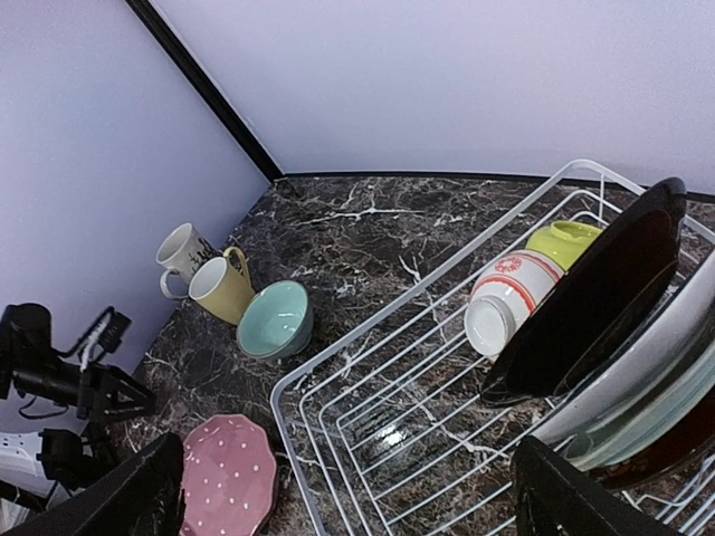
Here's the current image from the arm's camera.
Query: Camera-to-black plate seen at column 591, row 302 range (millimetres)?
Result: 174
Query: Tell me the distance between the camera and the spot at column 544, row 437. (in millimetres)
Result: 175
Query: Can you tell how far the rack floor seen at column 447, row 424 is from the camera (millimetres)?
Result: 363
